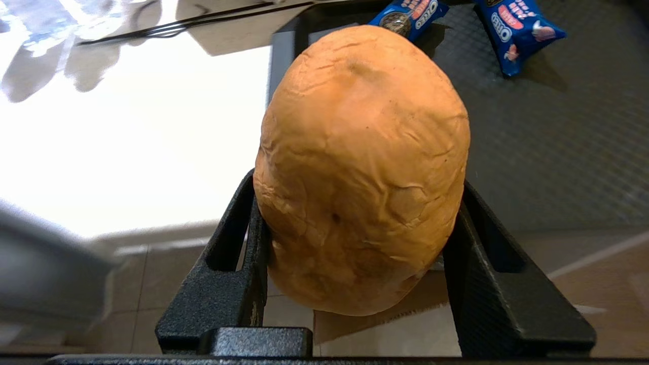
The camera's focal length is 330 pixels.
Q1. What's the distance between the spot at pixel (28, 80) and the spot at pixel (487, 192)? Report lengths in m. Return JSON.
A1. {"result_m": 0.533}

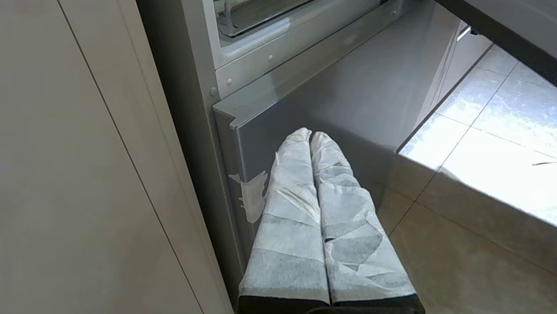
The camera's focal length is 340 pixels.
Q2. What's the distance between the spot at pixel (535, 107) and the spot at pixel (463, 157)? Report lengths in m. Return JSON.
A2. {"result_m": 0.576}

